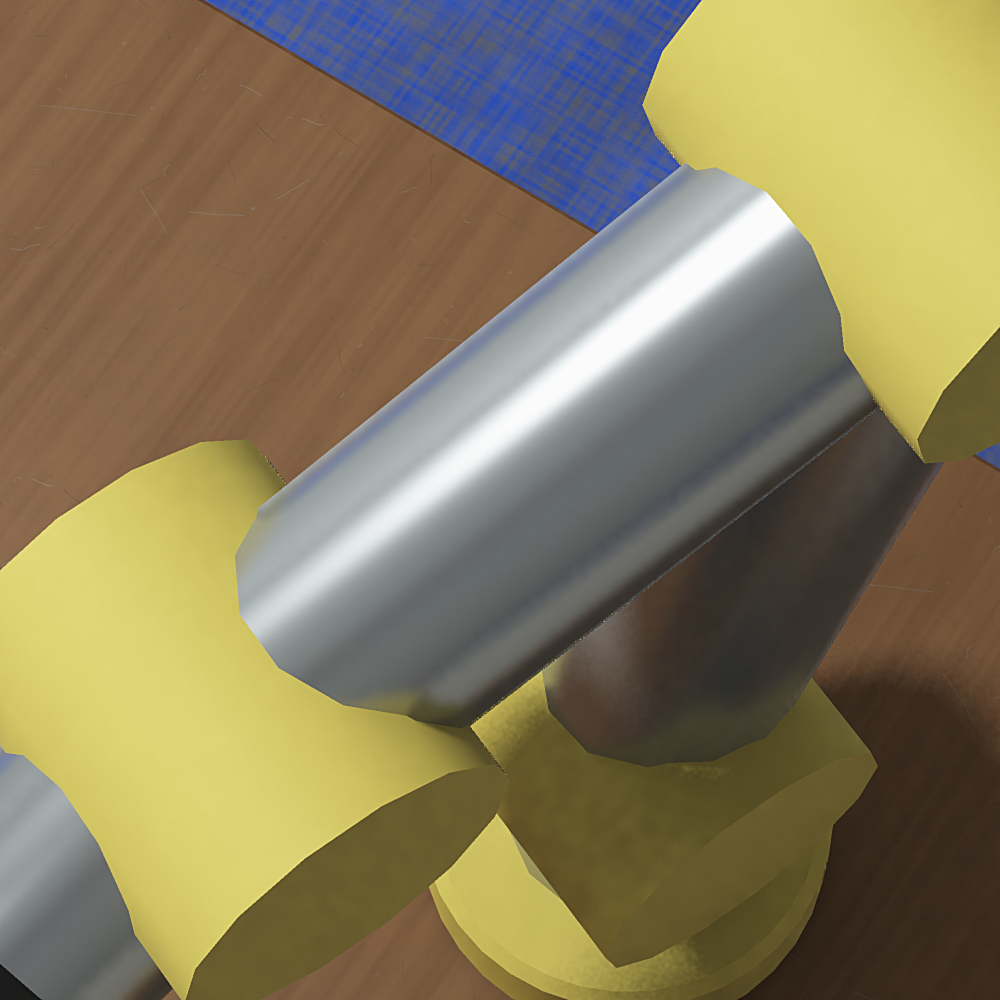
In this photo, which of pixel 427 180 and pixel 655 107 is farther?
pixel 427 180

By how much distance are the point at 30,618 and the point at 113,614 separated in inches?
0.84

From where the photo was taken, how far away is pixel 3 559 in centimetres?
130.7

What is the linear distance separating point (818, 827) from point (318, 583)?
0.268 metres

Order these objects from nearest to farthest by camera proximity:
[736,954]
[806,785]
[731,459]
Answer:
[731,459] < [806,785] < [736,954]

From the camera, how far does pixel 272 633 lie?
96.1 centimetres

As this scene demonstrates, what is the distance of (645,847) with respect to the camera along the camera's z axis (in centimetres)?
111.5

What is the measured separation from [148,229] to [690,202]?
44.3 centimetres

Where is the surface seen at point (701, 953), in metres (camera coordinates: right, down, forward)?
(0.059, 0.133, 1.223)

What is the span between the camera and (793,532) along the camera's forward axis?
1014 mm

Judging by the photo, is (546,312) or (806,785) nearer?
(546,312)

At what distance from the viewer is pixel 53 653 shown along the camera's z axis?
0.970m

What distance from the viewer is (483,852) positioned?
1.235 meters

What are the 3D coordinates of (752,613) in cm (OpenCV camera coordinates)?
(6.4, 2.9, 104.7)

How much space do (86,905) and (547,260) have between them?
0.420m

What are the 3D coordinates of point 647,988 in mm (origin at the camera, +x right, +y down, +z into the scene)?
(43, 143, 1219)

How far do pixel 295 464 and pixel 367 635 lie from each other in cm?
36.8

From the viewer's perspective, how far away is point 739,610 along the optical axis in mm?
1046

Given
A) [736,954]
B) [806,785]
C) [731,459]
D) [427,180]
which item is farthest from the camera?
[427,180]

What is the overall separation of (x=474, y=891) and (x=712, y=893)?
9.6 centimetres

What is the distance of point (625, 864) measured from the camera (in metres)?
1.119

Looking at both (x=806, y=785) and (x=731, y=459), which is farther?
(x=806, y=785)

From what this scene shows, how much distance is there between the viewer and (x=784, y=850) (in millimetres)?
1176
